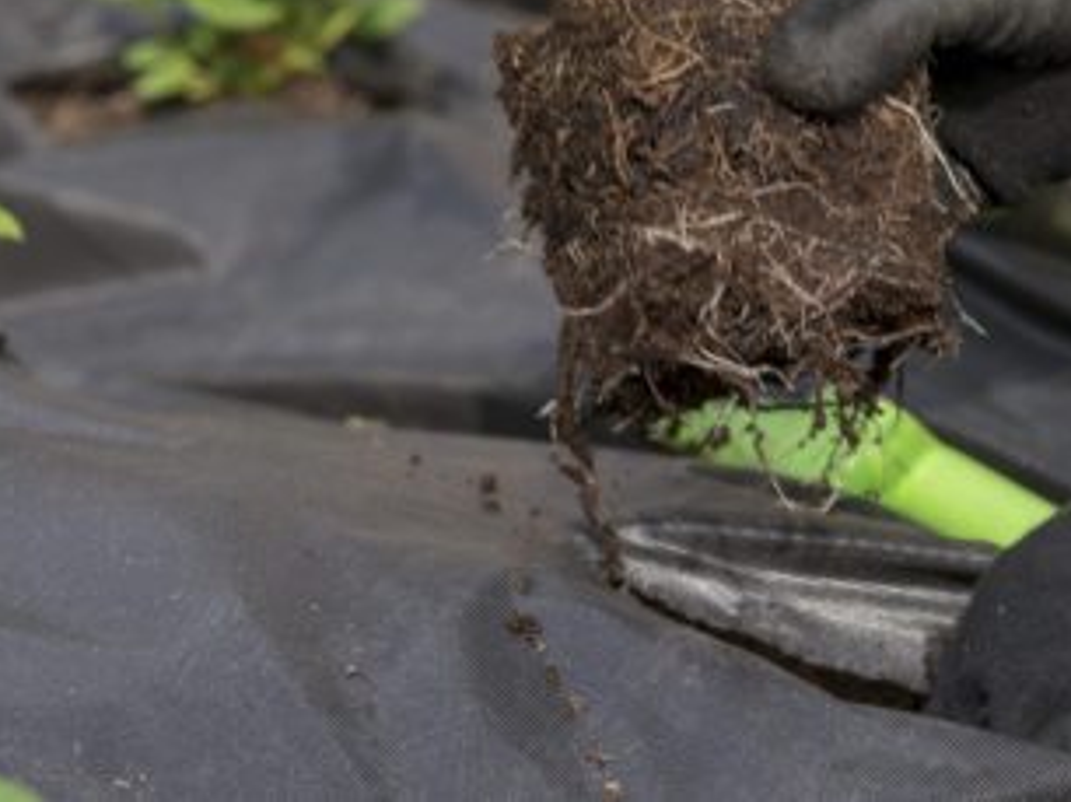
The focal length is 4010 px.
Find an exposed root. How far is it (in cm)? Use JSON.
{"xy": [715, 215], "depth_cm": 92.1}
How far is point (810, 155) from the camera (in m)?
0.932
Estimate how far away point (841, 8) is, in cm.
93.0
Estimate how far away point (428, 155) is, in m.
1.260
